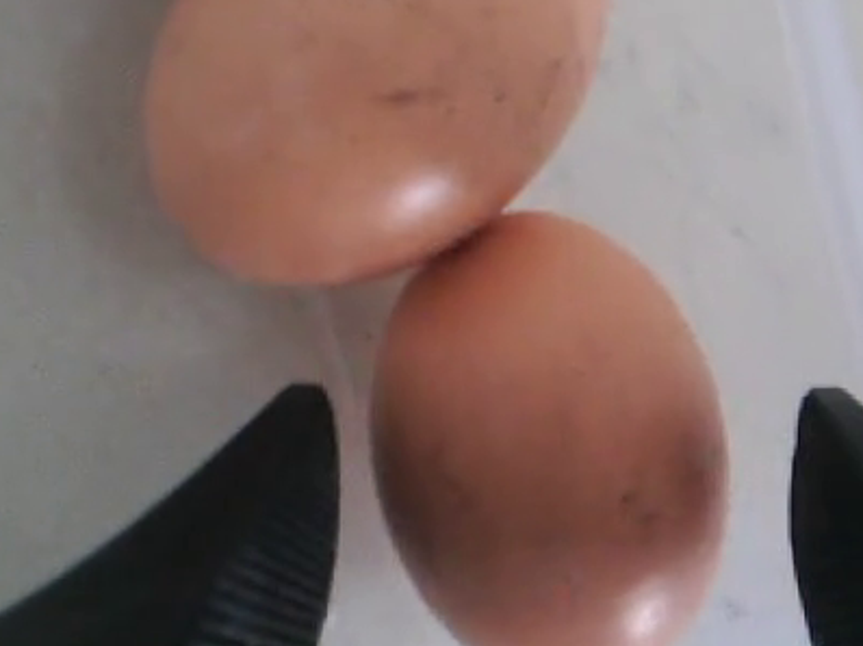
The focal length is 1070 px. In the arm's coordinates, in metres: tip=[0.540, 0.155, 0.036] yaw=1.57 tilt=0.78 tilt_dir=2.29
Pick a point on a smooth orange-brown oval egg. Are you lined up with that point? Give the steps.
Smooth orange-brown oval egg: pixel (547, 449)
Going straight down, the gripper lands at: (579, 459)
Error right in the image ≈ -0.011 m
Error up in the image ≈ 0.003 m
Image right, in the arm's axes = (cos(yaw), sin(yaw)) = (cos(1.57), sin(1.57)) = (0.001, 1.000)
Image up, in the arm's axes = (-sin(yaw), cos(yaw)) = (-1.000, 0.001)
Move = error right · image right + error up · image up = -0.011 · (0.001, 1.000) + 0.003 · (-1.000, 0.001) = (-0.003, -0.011) m
Target = tip + move = (0.540, 0.155) + (-0.003, -0.011) = (0.537, 0.144) m
Length of the move = √((-0.003)² + (-0.011)²) = 0.011 m
Lined up (within 0.02 m)? 0.011 < 0.02, so yes
